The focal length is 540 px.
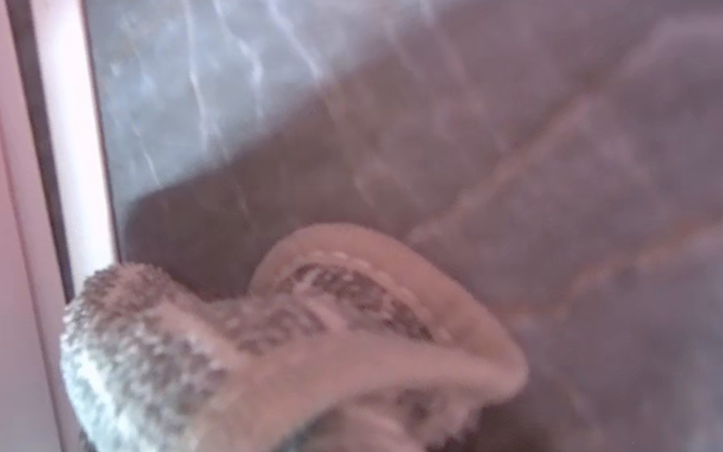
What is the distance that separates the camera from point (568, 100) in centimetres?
8.7

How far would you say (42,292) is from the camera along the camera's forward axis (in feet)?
0.342

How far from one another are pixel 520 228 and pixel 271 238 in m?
0.040

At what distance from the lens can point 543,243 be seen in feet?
0.298

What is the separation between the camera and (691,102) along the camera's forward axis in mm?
85

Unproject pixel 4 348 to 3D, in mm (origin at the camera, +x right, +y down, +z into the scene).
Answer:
(-71, 23, 94)

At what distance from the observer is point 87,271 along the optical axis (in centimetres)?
10.6

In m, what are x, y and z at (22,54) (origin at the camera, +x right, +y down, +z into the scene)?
(-0.071, -0.035, 0.100)

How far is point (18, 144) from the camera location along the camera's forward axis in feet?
0.330

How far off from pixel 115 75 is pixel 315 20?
0.042m

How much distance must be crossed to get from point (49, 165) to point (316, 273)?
63mm

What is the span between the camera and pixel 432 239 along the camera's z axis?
94 millimetres

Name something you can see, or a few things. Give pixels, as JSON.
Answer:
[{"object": "striped grey-beige cloth", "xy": [197, 364]}]

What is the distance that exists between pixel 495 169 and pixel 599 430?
0.039 meters

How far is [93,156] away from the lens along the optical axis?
10.1 cm
